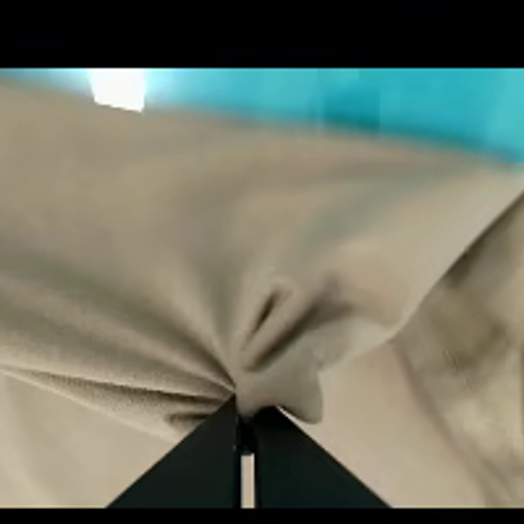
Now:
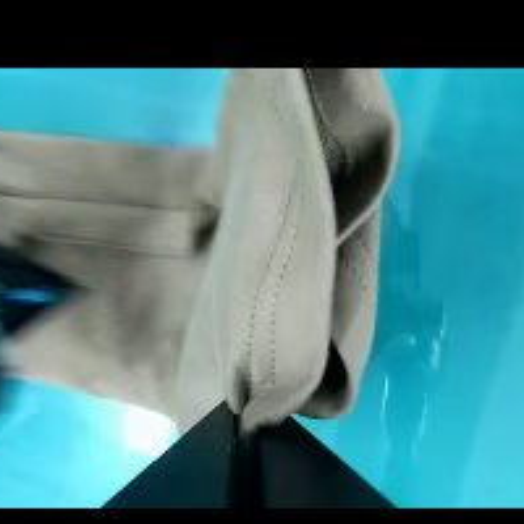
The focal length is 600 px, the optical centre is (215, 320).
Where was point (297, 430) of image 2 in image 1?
on the gripper
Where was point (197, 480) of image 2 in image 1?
on the gripper
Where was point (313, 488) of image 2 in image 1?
on the gripper
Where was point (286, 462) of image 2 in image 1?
on the gripper
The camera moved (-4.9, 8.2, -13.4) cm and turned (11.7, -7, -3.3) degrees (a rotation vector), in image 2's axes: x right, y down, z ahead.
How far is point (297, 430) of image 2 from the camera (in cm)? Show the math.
In image 1: it moves with the camera, so can't triangulate
Depth by eye ≈ 14.1 cm
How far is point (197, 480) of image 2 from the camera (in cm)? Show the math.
In image 1: it moves with the camera, so can't triangulate
Depth by eye ≈ 11.4 cm
